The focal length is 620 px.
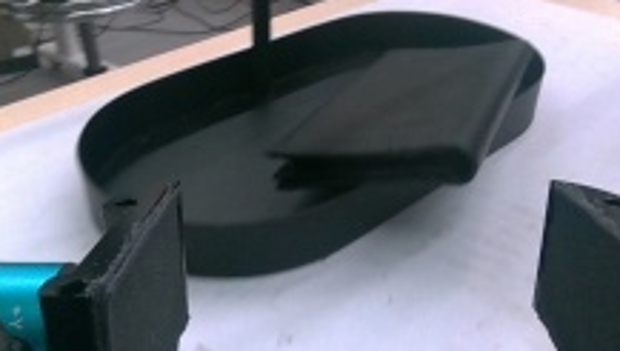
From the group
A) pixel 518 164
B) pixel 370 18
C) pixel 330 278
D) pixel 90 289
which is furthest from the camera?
pixel 370 18

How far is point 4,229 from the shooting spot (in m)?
0.295

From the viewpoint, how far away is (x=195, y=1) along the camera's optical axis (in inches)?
104.05

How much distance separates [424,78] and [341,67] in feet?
0.363

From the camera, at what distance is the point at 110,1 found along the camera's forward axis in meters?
1.058

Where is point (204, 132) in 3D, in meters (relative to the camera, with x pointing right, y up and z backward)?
(-0.062, 0.025, -0.369)

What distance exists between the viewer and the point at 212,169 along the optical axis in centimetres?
33.7

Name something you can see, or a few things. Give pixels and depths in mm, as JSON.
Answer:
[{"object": "wallet", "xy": [404, 115], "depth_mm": 292}, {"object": "tray", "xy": [275, 243], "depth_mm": 258}]

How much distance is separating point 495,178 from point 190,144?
170 mm

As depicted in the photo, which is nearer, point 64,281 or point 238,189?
point 64,281

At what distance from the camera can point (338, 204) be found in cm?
26.5

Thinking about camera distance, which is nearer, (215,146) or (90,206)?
(90,206)

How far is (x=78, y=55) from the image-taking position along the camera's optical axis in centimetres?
195.2

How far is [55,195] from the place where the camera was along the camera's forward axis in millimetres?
319

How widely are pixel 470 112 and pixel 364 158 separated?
0.182 feet

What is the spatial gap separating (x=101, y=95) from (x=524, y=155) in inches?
11.39

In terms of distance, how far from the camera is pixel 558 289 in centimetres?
10.4

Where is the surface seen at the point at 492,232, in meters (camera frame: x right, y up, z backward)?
(0.086, -0.027, -0.291)
